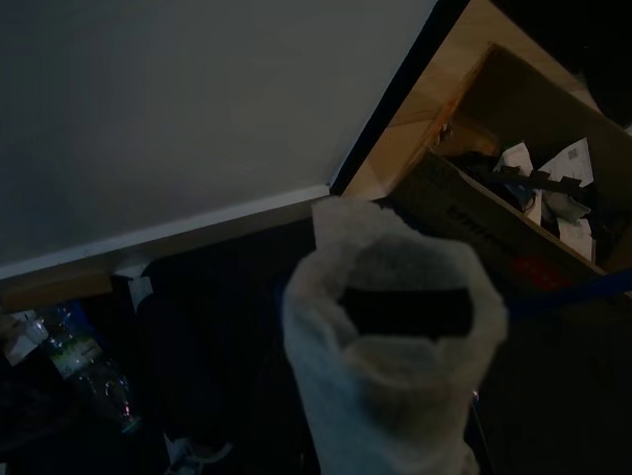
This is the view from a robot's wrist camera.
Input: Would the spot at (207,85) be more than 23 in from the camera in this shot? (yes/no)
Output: no
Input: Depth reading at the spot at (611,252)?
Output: The spot at (611,252) sits about 30.4 in away.
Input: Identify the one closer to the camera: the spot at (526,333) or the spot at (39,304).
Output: The spot at (39,304) is nearer the lens.
